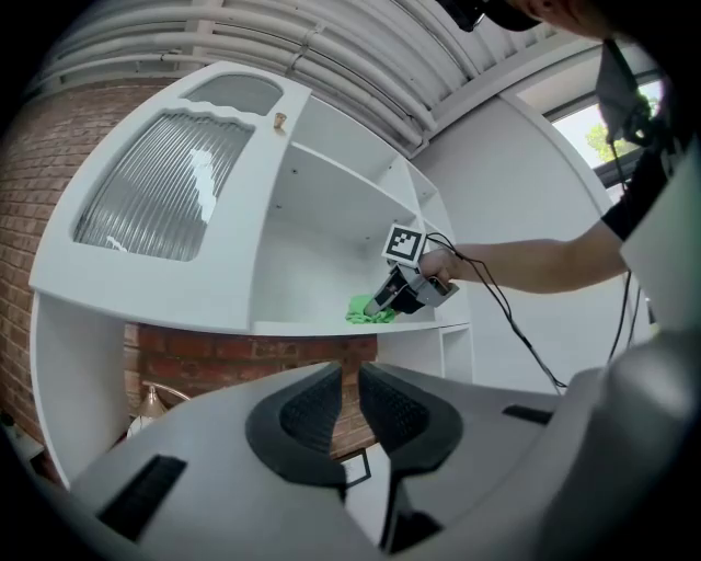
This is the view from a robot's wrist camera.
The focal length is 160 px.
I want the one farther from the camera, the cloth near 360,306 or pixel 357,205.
pixel 357,205

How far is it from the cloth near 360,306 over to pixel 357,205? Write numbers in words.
twenty-seven centimetres

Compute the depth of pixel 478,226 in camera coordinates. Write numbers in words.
eighty-five centimetres

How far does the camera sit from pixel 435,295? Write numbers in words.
twenty-eight centimetres

